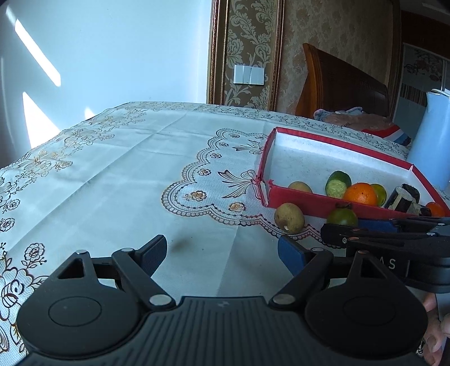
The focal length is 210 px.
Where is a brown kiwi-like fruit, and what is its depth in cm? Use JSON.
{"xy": [289, 219], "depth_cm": 18.4}
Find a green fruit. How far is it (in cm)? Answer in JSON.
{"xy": [339, 216], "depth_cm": 17.8}
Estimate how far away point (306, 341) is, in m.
0.042
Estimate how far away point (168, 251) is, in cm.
16.8
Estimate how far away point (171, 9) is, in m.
0.605
